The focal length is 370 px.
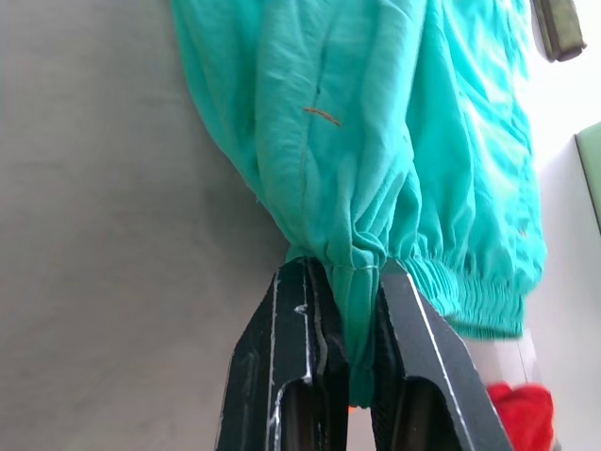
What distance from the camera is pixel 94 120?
9.5 centimetres

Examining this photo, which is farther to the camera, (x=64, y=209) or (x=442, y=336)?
(x=64, y=209)

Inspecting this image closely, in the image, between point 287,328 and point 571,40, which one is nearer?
point 287,328

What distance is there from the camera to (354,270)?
2.85 inches

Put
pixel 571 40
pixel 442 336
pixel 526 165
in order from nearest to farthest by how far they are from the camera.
pixel 442 336
pixel 526 165
pixel 571 40

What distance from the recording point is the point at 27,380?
0.261ft

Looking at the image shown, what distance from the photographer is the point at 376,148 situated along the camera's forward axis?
0.08m

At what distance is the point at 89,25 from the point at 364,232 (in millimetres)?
92

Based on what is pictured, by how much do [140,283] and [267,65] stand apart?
0.211 feet

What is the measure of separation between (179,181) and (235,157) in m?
0.02

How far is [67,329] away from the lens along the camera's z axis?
85mm

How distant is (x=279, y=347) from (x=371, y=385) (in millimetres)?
23

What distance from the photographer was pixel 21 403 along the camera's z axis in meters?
0.08

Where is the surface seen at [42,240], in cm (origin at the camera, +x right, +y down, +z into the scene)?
(-5.9, 0.3, 8.4)

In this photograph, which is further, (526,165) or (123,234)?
(526,165)

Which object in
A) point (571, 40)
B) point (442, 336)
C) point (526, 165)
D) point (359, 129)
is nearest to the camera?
point (442, 336)

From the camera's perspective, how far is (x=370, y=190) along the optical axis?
0.08 meters

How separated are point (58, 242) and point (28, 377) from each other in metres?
0.03

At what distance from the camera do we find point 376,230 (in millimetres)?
82

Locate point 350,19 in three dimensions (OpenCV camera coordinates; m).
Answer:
(0.013, -0.054, 0.096)

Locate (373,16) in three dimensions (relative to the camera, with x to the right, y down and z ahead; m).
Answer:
(0.019, -0.055, 0.097)

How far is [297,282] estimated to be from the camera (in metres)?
0.07
